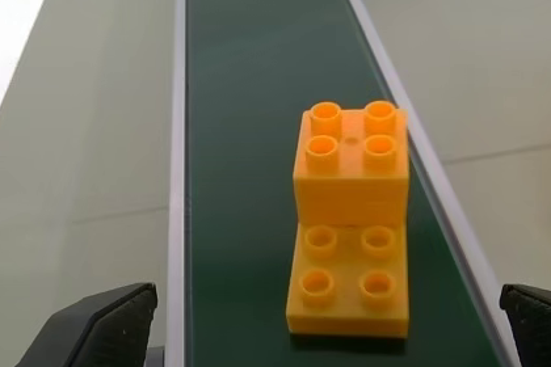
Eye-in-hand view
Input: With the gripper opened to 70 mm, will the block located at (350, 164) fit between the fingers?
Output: Yes
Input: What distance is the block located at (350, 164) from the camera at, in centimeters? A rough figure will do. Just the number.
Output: 13
